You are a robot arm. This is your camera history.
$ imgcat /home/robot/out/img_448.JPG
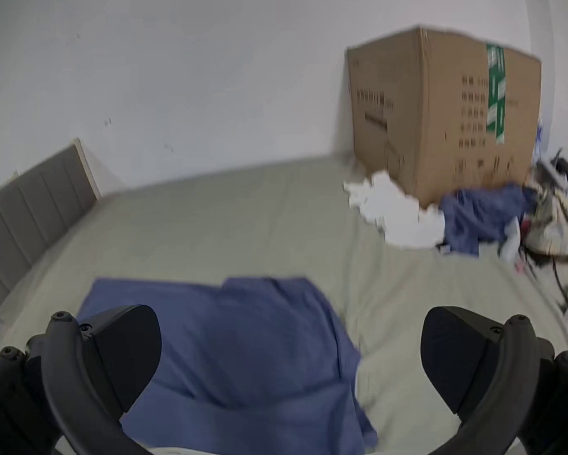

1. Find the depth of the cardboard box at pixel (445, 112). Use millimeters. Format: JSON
{"answer_mm": 442}
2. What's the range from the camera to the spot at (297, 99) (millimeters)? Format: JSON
{"answer_mm": 975}
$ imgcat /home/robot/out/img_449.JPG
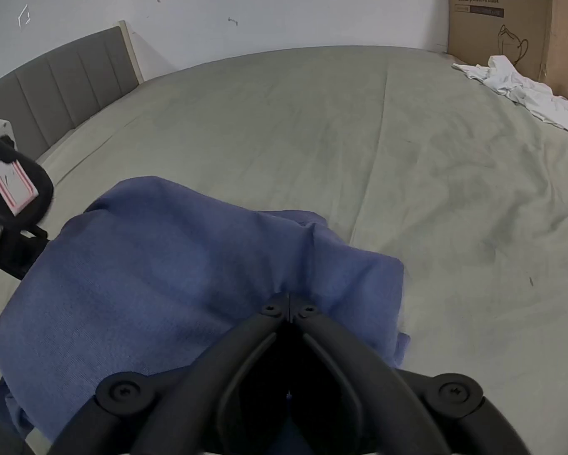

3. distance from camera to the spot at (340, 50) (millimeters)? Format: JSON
{"answer_mm": 627}
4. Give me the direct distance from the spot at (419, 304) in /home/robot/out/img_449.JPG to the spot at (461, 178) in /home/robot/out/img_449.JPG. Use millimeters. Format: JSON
{"answer_mm": 129}
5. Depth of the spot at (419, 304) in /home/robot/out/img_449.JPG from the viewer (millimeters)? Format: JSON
{"answer_mm": 113}
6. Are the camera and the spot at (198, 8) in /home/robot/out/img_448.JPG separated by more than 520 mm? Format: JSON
{"answer": true}
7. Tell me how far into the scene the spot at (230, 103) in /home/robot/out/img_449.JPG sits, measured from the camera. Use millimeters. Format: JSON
{"answer_mm": 358}
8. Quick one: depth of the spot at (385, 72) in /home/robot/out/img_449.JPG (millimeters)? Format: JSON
{"answer_mm": 398}
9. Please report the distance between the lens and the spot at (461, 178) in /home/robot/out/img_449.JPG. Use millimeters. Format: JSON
{"answer_mm": 167}
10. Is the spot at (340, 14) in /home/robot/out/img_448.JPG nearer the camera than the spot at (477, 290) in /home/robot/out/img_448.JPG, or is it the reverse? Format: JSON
{"answer": "spot at (477, 290) in /home/robot/out/img_448.JPG"}
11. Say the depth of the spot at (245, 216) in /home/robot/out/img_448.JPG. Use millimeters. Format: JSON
{"answer_mm": 743}
